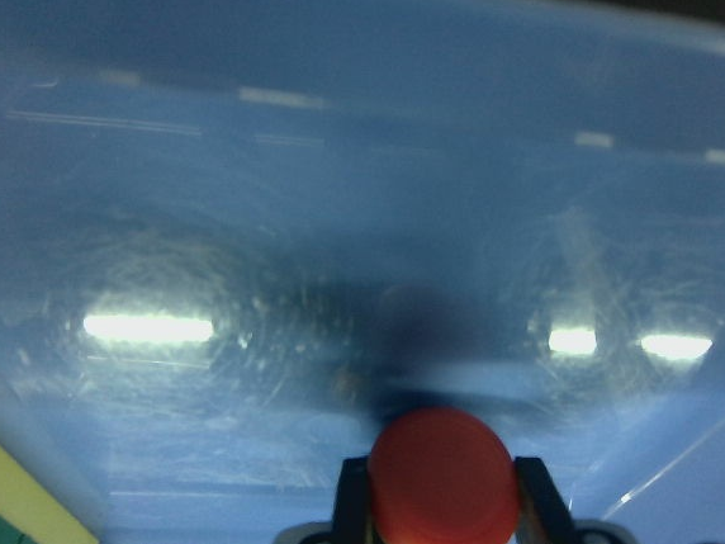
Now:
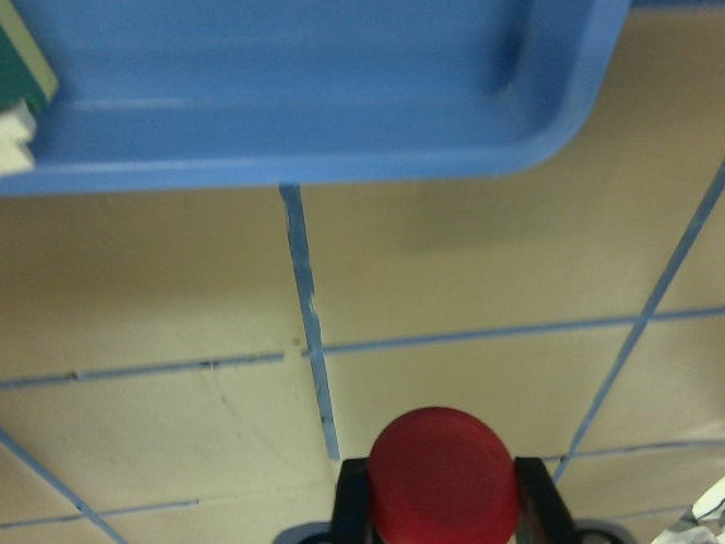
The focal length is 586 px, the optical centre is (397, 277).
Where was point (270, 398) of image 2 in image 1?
out of view
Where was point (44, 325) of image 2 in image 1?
out of view
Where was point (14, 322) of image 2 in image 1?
out of view
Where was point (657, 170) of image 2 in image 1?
out of view
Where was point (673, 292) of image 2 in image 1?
out of view
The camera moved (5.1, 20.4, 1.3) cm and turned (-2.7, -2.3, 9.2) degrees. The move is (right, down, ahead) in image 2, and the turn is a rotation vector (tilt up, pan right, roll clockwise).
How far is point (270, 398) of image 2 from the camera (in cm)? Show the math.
Same point in image 1: out of view, so can't triangulate
Depth: about 45.5 cm
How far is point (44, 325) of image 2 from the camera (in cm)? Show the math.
Same point in image 1: out of view, so can't triangulate
Depth: about 36.0 cm
